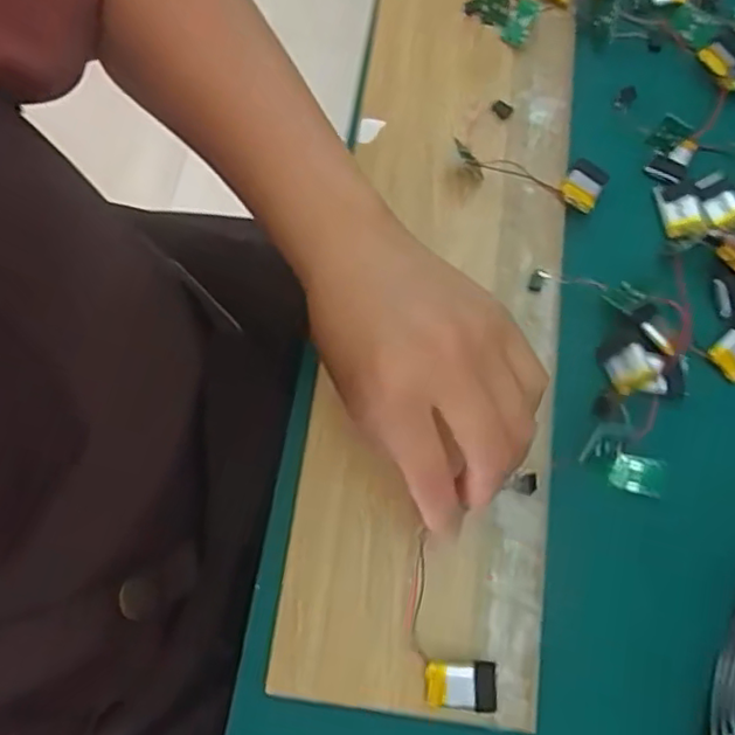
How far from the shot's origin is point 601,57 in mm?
411

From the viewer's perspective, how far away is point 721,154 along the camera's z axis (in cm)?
39.6

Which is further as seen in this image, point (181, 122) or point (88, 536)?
point (181, 122)

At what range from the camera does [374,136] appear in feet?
1.291

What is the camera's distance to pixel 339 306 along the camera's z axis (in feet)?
0.939

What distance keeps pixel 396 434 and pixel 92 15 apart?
24.7 centimetres

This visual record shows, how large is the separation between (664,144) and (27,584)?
0.372 metres

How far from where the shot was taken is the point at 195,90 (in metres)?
0.325

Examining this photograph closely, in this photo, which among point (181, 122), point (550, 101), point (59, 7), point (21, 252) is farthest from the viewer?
point (550, 101)

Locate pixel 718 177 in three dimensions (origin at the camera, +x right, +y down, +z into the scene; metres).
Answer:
(0.195, -0.106, 0.383)

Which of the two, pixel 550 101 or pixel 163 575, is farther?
pixel 550 101

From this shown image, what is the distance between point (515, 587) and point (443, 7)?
1.098 ft

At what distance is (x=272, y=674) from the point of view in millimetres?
322

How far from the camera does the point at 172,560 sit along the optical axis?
329 mm

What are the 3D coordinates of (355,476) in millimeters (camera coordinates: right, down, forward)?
(-5, 50, 334)

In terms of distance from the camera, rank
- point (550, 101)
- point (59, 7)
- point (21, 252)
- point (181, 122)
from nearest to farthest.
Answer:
point (21, 252) < point (59, 7) < point (181, 122) < point (550, 101)

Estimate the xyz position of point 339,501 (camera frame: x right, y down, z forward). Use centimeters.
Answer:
(-1.3, 6.2, 33.3)

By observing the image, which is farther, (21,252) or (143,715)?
(143,715)

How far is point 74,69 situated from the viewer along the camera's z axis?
0.335 meters

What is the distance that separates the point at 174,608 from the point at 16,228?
0.586 ft

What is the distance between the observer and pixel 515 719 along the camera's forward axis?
12.54 inches

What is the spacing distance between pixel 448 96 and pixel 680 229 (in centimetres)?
15.1

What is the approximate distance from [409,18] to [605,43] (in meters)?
0.120
